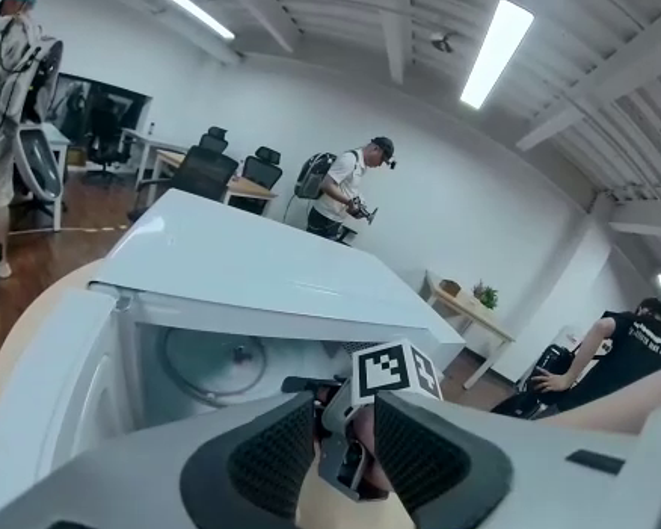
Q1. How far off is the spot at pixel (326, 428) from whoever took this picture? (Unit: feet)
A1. 0.7 feet

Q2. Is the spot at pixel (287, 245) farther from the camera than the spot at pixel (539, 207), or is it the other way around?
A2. the spot at pixel (539, 207)

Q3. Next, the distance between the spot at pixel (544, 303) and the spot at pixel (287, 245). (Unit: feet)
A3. 11.1 feet

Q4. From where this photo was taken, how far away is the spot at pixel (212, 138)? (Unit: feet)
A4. 9.3 feet

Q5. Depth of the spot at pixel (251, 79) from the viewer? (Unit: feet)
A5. 9.7 feet

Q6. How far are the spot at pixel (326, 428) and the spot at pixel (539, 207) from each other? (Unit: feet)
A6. 11.1 feet

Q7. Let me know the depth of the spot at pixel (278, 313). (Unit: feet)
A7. 0.6 feet

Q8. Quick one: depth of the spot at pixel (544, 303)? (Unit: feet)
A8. 7.2 feet

